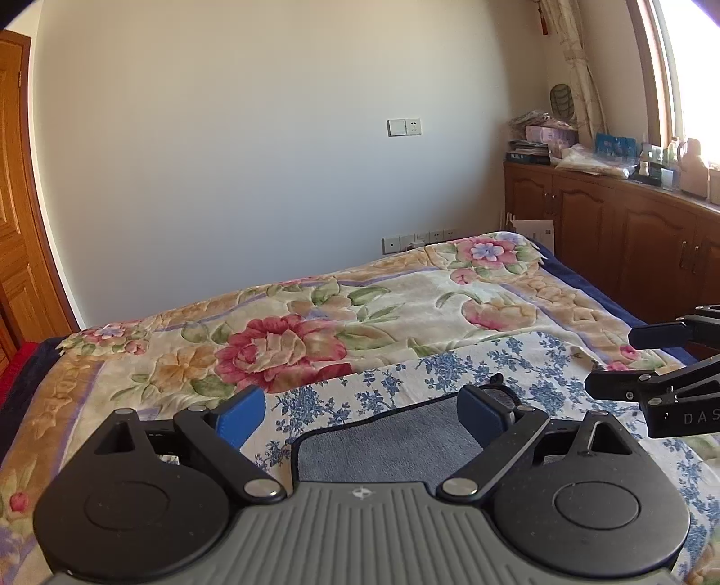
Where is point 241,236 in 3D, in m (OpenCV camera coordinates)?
(-0.568, -0.351, 1.467)

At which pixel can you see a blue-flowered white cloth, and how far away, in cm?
[450, 365], 50.3 cm

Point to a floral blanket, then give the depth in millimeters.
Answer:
(315, 315), 735 millimeters

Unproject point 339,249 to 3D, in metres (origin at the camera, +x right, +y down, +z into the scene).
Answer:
(-0.118, -0.301, 1.619)

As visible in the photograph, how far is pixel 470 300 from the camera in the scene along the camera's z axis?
711 mm

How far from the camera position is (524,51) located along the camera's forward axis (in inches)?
51.88

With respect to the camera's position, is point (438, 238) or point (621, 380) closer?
point (621, 380)

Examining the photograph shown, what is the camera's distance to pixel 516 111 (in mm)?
1483

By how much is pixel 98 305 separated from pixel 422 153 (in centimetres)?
186.2

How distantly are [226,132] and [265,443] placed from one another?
136.5cm

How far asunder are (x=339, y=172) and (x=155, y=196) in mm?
877

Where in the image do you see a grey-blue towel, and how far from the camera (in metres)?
(383, 446), 0.373 metres

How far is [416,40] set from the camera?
1.231m

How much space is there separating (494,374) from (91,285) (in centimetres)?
184.9

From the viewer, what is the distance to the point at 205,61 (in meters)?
1.058

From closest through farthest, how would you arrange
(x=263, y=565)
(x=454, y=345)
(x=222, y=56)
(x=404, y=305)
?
(x=263, y=565) → (x=454, y=345) → (x=404, y=305) → (x=222, y=56)

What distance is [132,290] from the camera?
1410 mm

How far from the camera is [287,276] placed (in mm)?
1609

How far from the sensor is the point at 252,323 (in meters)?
0.725

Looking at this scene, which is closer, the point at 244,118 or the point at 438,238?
the point at 244,118
